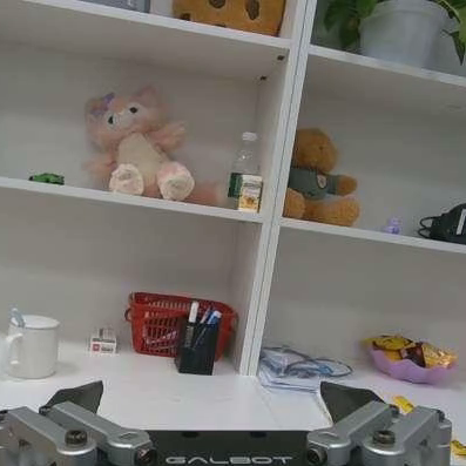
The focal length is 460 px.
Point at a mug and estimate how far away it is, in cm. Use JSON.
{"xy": [34, 345], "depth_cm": 79.2}
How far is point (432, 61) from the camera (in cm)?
110.4
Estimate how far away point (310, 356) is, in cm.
115.5
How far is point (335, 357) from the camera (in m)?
1.272
